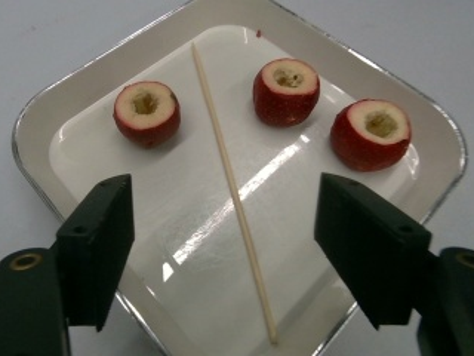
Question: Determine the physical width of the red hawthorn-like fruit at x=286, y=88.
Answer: Somewhere near 2.8 centimetres.

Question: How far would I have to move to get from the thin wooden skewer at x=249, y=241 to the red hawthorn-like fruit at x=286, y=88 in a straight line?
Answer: About 6.7 centimetres.

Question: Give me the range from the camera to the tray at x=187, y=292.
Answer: It's 12.2 centimetres away.

